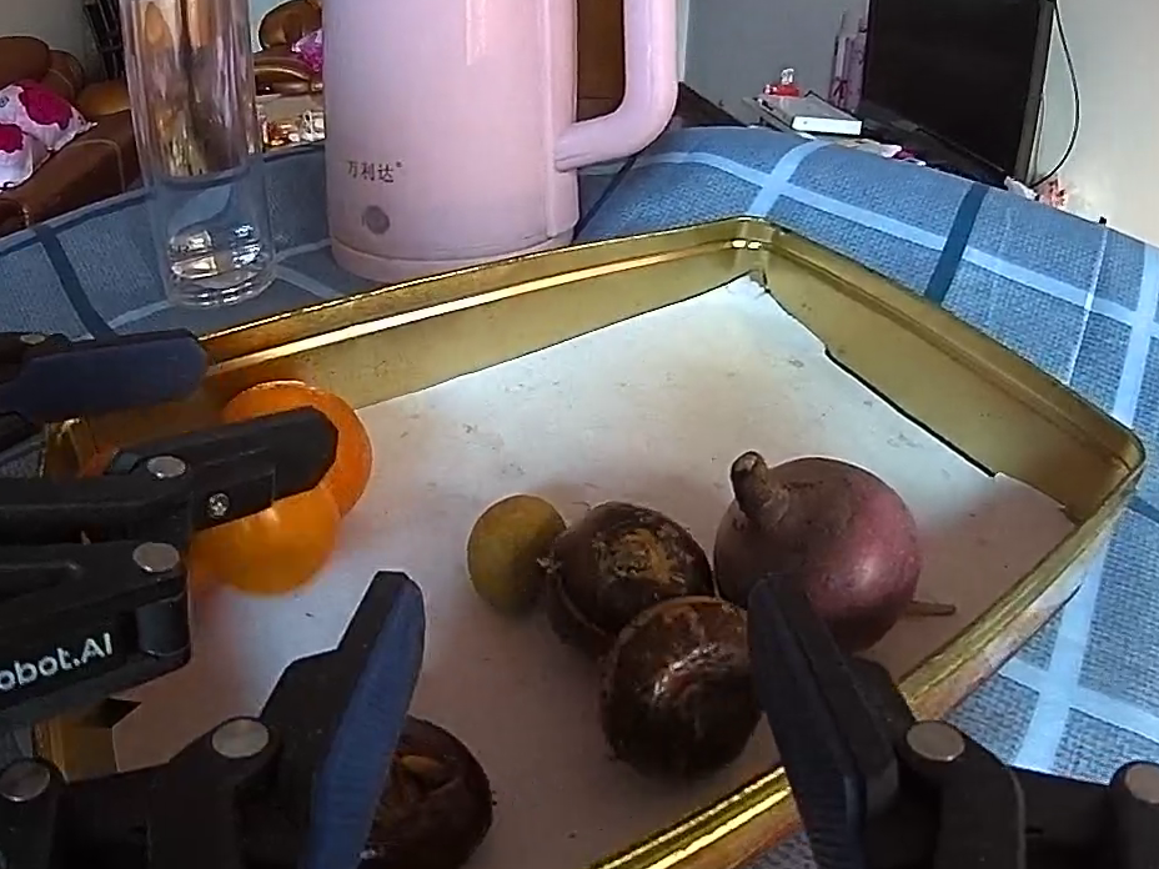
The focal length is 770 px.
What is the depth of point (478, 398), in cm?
27.5
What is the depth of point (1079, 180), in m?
1.441
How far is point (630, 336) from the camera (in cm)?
30.7
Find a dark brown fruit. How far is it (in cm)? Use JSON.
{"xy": [680, 707], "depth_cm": 13.9}
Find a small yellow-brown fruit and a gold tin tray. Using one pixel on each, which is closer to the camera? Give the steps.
Small yellow-brown fruit: pixel (512, 537), depth ≈ 19.0 cm
Gold tin tray: pixel (1006, 413), depth ≈ 23.5 cm
Depths: 19.0 < 23.5
Closer: small yellow-brown fruit
